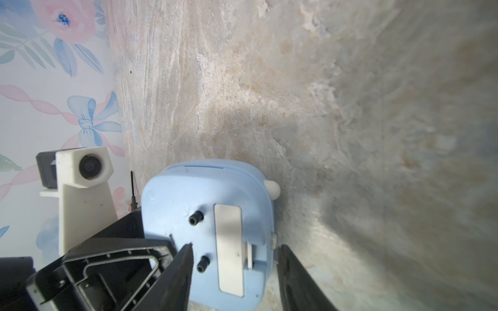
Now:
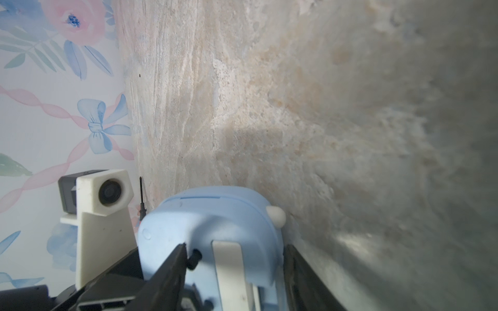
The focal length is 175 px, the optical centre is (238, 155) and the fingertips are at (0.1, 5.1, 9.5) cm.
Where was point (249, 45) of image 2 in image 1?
[224, 41]
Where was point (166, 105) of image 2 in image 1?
[156, 98]
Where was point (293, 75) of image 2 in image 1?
[256, 63]
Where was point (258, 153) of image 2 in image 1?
[233, 129]
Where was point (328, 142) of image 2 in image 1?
[280, 113]
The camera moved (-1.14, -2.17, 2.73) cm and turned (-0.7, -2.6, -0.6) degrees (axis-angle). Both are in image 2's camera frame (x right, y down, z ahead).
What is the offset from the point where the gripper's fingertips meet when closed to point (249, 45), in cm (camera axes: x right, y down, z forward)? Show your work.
Match in image 1: (224, 41)
Lens distortion: small
Without the rotation = (224, 41) rotated by (0.7, 2.6, 0.6) degrees = (233, 38)
Shift in x = 233 − 249 = -16 px
Pixels from centre = 233 − 238 = -5 px
Depth = (focal length × move right − pixels from centre × move ahead) / shift = (175 × (-1.14) − (-5) × 2.73) / (-16) = (-199.5 − (-13.65)) / (-16) = -185.85 / (-16) = 11.6 cm
Right of the camera ≈ 0.8 cm
Down from the camera ≈ -6.8 cm
Offset = (right, down, depth) − fingertips = (0.8, -6.8, 11.6) − (0.1, 5.1, 9.5) = (0.7, -11.9, 2.1) cm
Between the fingers? no
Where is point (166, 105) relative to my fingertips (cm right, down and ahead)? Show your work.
Match in image 1: (156, 98)
Lens distortion: small
Without the rotation = (156, 98) rotated by (0.7, 2.6, 0.6) degrees = (166, 96)
Shift in y = 96 − 105 = -9 px, too small to triangulate
Depth by eye ≈ 24.9 cm
Right of the camera ≈ -10.2 cm
Down from the camera ≈ -6.6 cm
Offset = (right, down, depth) − fingertips = (-10.2, -6.6, 24.9) − (0.1, 5.1, 9.5) = (-10.3, -11.7, 15.4) cm
Between the fingers? no
